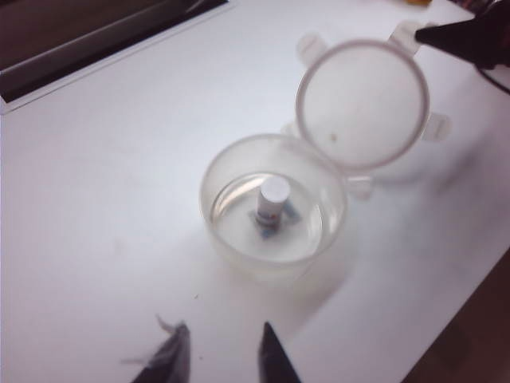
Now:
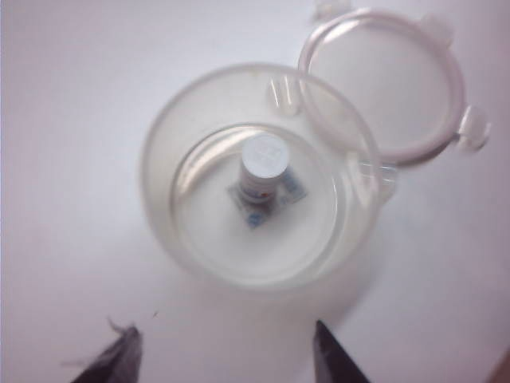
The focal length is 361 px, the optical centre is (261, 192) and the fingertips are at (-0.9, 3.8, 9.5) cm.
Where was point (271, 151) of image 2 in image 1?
[279, 186]
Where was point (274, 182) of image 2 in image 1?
[280, 207]
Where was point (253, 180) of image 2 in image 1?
[267, 204]
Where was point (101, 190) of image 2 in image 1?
[165, 212]
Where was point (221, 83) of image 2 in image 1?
[250, 144]
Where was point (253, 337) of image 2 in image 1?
[264, 312]
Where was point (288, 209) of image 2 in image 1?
[289, 229]
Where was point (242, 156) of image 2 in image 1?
[261, 189]
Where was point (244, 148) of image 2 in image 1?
[261, 184]
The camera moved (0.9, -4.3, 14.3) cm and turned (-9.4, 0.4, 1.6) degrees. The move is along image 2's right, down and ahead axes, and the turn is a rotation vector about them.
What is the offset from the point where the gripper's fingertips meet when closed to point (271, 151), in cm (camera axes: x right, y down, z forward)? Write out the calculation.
In image 1: (279, 186)
Lens distortion: small
With the camera's turn undone = (279, 186) rotated by (9.4, -0.4, -1.6) degrees = (276, 126)
Shift in y = 126 - 151 = -25 px
Pixels from centre = 126 - 192 = -66 px
Depth = (focal length * move down - pixels from centre * move ahead) / shift = (361 * (-4.3) - (-66) * 14.3) / (-25) = (-1552.3 - (-943.8)) / (-25) = -608.5 / (-25) = 24.3 cm
Right of the camera = (x - centre x) * depth / focal length = (271 - 261) * 24.3 / 361 = 0.7 cm
Down from the camera = (y - centre y) * depth / focal length = (151 - 192) * 24.3 / 361 = -2.8 cm
Offset = (right, down, depth) - fingertips = (0.7, -2.8, 24.3) - (-0.9, 3.8, 9.5) = (1.6, -6.6, 14.8) cm
Would the fingertips close on that exact spot? no
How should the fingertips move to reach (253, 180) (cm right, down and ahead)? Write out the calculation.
In image 1: (267, 204)
Lens distortion: small
With the camera's turn undone = (267, 204) rotated by (9.4, -0.4, -1.6) degrees = (264, 144)
Shift in y = 144 - 180 = -36 px
Pixels from centre = 144 - 192 = -48 px
Depth = (focal length * move down - pixels from centre * move ahead) / shift = (361 * (-4.3) - (-48) * 14.3) / (-36) = (-1552.3 - (-686.4)) / (-36) = -865.9 / (-36) = 24.1 cm
Right of the camera = (x - centre x) * depth / focal length = (253 - 261) * 24.1 / 361 = -0.5 cm
Down from the camera = (y - centre y) * depth / focal length = (180 - 192) * 24.1 / 361 = -0.8 cm
Offset = (right, down, depth) - fingertips = (-0.5, -0.8, 24.1) - (-0.9, 3.8, 9.5) = (0.4, -4.6, 14.6) cm
Would the fingertips close on that exact spot? no
